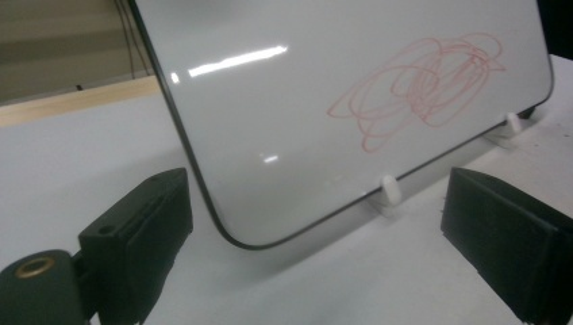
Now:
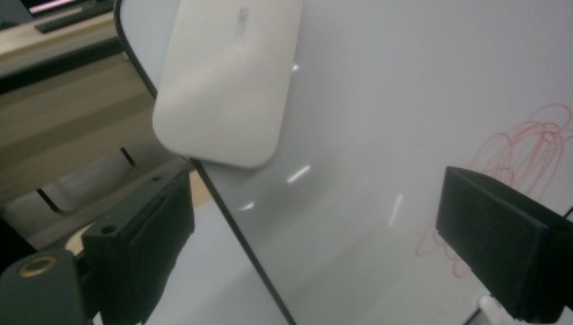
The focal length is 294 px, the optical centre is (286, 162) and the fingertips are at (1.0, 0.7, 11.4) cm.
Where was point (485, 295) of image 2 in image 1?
[389, 175]
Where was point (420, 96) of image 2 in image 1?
out of view
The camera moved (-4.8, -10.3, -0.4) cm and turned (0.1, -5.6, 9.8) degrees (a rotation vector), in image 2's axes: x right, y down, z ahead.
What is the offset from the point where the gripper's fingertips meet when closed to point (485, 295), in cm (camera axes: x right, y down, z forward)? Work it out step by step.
Same point in image 1: (389, 175)
Lens distortion: small
Without the rotation = (389, 175) rotated by (-0.1, 5.6, -9.8) degrees = (423, 155)
Parallax in y = 155 - 295 = -140 px
Pixels from centre = 155 - 162 = -7 px
Depth = (focal length · move down - pixels from centre · move ahead) / parallax = (294 · (-10.3) - (-7) · (-0.4)) / (-140) = (-3028.2 - 2.8) / (-140) = -3031 / (-140) = 21.6 cm
Right of the camera ≈ 14.8 cm
Down from the camera ≈ 9.9 cm
Offset = (right, down, depth) - fingertips = (14.8, 9.9, 21.6) - (1.0, 0.7, 11.4) = (13.8, 9.2, 10.2) cm
Between the fingers? no
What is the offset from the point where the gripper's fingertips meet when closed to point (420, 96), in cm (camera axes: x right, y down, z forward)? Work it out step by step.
Same point in image 1: out of view, so can't triangulate
Depth ≈ 22.1 cm
Right of the camera = (x - centre x) · depth / focal length = (420 - 286) · 22.1 / 294 = 10.1 cm
Down from the camera = (y - centre y) · depth / focal length = (96 - 162) · 22.1 / 294 = -5.0 cm
Offset = (right, down, depth) - fingertips = (10.1, -5.0, 22.1) - (1.0, 0.7, 11.4) = (9.1, -5.7, 10.7) cm
Between the fingers? no
